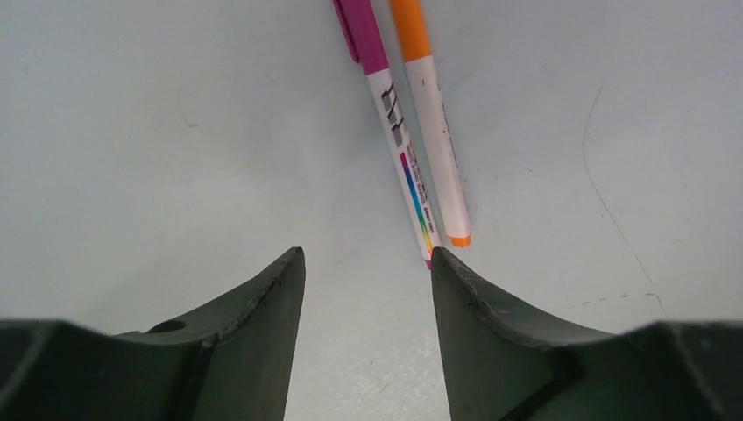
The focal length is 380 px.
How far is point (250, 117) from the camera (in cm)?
16.4
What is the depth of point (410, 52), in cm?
16.1
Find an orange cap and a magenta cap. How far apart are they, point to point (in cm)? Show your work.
Orange cap: at (413, 39), depth ≈ 15.9 cm
Magenta cap: at (359, 26), depth ≈ 15.3 cm
Offset across the image ≈ 2.3 cm
Depth offset = 15.9 - 15.3 = 0.6 cm
Straight-line distance = √(offset across the image² + depth offset²) = √(2.3² + 0.6²) = 2.4 cm
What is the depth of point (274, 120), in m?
0.17
